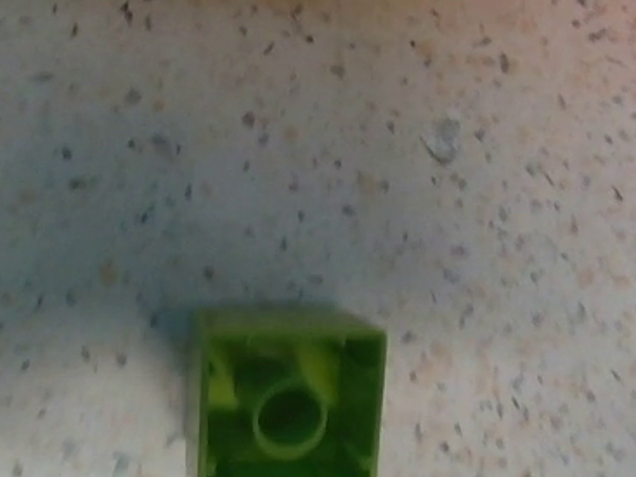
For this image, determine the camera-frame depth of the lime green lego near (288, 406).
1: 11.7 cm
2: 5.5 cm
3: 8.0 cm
1
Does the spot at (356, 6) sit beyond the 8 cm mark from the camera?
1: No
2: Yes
2
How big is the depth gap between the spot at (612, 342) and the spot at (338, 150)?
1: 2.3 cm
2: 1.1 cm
1
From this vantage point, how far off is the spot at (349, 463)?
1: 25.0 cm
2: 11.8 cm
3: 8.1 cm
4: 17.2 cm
2
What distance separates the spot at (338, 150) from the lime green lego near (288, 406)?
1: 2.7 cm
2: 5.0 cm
2
